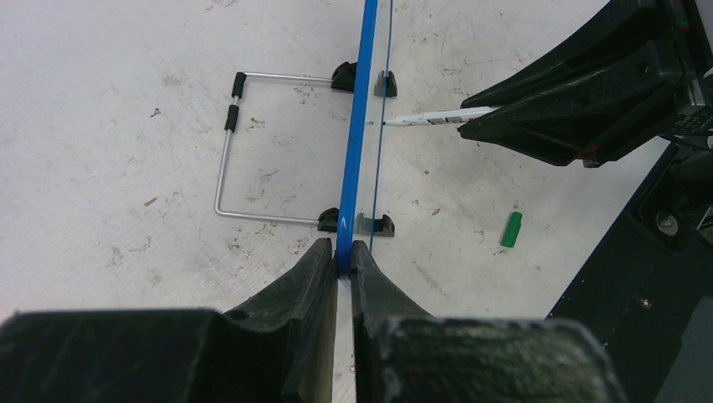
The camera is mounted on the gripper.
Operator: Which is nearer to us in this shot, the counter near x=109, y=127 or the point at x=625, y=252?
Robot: the counter near x=109, y=127
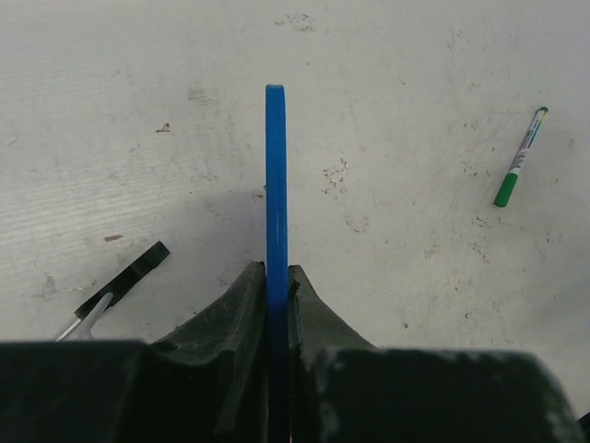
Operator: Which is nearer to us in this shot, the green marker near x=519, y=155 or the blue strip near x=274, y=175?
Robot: the blue strip
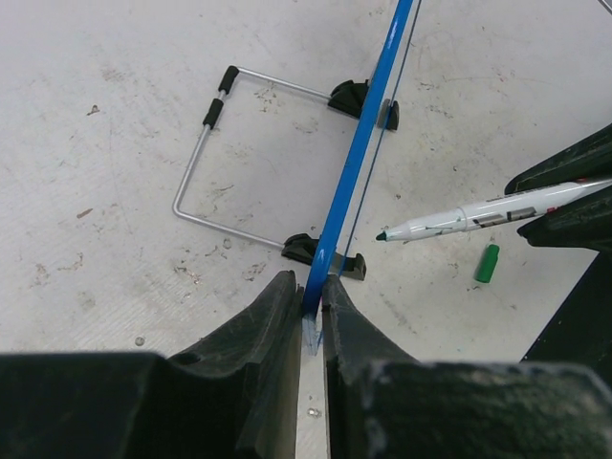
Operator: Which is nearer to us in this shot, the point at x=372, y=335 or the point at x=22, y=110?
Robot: the point at x=372, y=335
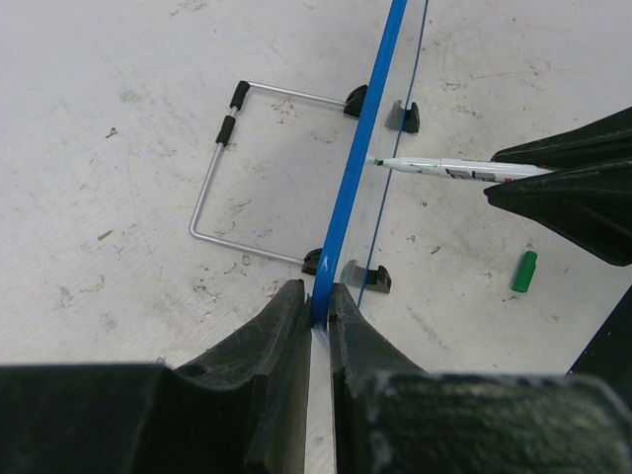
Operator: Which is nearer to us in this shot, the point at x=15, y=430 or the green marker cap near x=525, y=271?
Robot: the point at x=15, y=430
